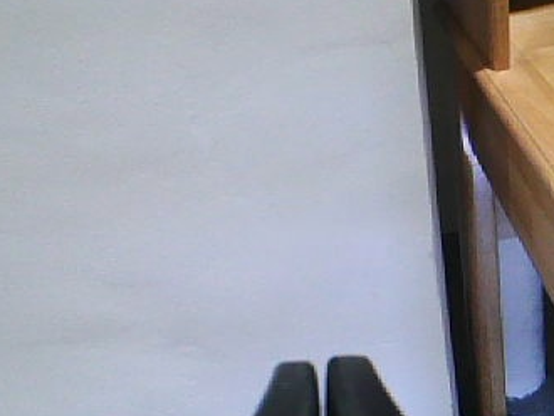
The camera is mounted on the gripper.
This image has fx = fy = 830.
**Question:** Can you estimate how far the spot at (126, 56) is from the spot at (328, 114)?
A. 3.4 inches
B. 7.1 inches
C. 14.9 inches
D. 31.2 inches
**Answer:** B

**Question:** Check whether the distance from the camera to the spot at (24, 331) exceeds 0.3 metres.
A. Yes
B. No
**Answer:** A

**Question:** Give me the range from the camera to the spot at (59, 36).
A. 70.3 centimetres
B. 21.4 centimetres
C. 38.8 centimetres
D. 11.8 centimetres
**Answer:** A

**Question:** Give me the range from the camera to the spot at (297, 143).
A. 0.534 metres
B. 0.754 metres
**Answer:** B

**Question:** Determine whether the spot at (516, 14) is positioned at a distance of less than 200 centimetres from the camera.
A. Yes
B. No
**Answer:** A

